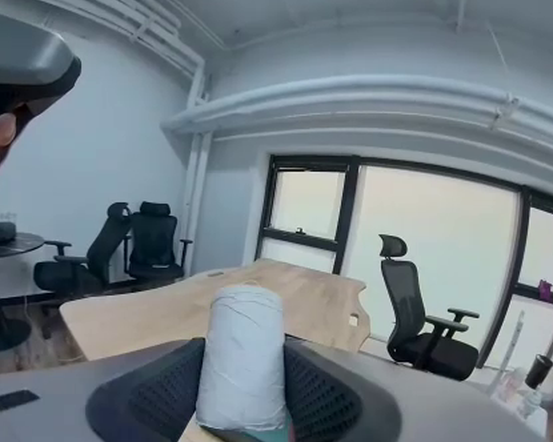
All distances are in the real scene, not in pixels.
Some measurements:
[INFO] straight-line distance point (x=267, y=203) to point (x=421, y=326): 1.96 m.
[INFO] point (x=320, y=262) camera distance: 2.14 m.
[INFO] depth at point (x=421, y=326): 1.32 m.
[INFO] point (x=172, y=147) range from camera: 2.21 m.
